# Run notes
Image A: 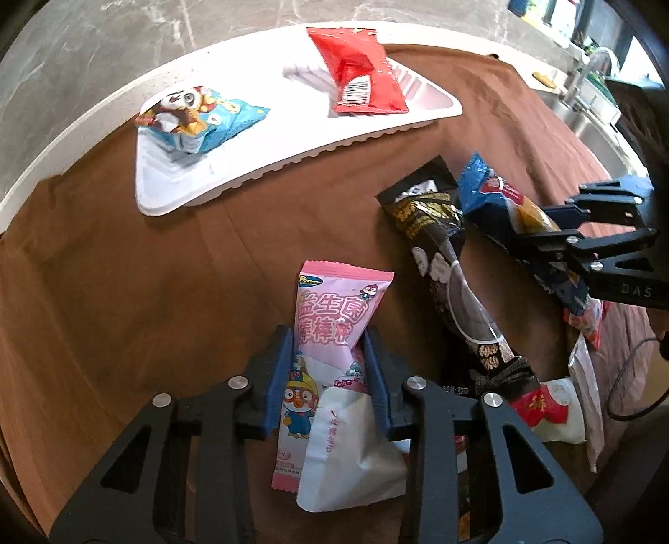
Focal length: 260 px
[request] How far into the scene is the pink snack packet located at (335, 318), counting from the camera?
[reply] 0.112 meters
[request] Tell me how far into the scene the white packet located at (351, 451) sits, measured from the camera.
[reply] 0.077 meters
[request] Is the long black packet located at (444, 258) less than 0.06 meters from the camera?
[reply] no
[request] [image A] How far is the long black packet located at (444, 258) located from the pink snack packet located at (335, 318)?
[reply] 0.058 meters
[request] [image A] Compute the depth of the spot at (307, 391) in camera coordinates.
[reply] 0.102 meters
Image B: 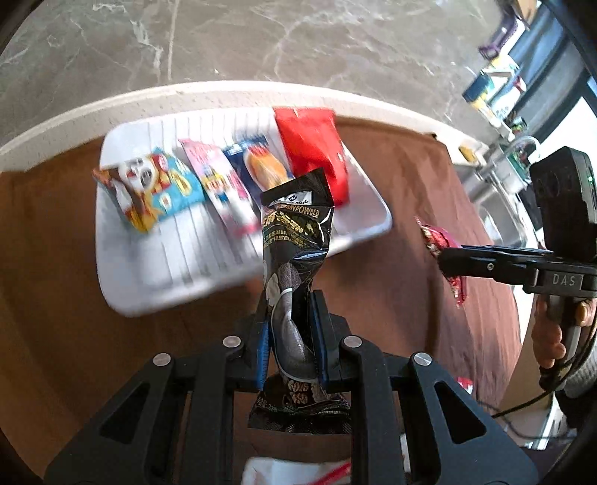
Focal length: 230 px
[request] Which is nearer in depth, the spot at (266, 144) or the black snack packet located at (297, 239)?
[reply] the black snack packet located at (297, 239)
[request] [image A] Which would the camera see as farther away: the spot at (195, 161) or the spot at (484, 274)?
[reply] the spot at (195, 161)
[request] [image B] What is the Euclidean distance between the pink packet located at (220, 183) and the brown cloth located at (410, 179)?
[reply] 0.342 meters
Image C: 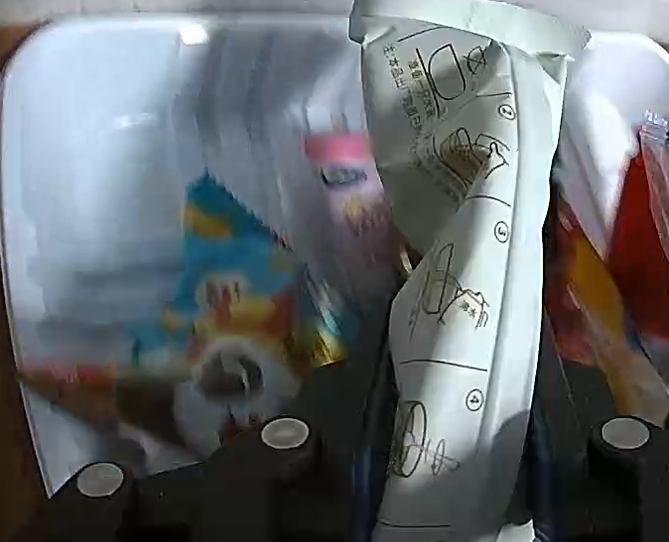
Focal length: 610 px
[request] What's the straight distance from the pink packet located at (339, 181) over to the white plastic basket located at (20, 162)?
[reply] 0.106 meters
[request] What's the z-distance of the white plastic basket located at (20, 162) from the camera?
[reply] 0.171 meters
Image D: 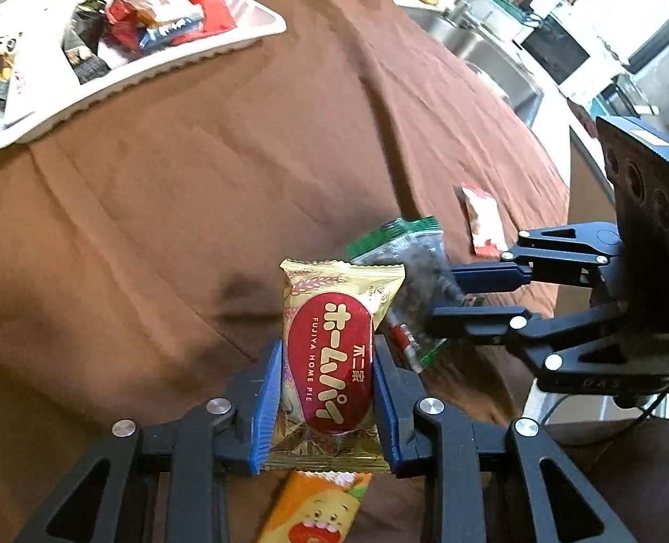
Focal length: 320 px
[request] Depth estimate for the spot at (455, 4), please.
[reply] 0.850 meters
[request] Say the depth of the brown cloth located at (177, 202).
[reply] 0.171 meters
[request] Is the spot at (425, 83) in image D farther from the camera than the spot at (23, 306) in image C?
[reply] yes
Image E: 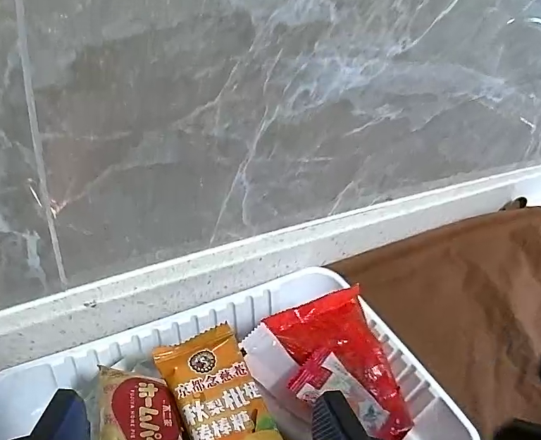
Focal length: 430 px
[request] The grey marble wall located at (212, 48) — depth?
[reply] 0.245 meters
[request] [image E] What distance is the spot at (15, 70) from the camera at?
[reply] 0.191 meters
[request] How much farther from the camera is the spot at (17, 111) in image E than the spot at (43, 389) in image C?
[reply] 0.040 meters
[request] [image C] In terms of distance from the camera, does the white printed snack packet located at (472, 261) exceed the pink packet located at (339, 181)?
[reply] no
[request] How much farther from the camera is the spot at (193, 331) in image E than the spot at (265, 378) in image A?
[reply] 0.234 meters
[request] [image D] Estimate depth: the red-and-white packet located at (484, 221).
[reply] 0.285 meters
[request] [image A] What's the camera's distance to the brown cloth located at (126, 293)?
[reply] 0.143 meters
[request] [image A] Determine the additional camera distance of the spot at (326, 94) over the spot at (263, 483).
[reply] 0.144 meters
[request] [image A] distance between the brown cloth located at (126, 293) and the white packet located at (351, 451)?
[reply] 0.174 meters
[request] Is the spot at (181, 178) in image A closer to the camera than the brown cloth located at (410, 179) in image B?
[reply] yes
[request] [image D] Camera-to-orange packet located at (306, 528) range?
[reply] 0.125 meters
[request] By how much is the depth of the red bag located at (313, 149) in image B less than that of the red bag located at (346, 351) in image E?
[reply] 0.044 meters
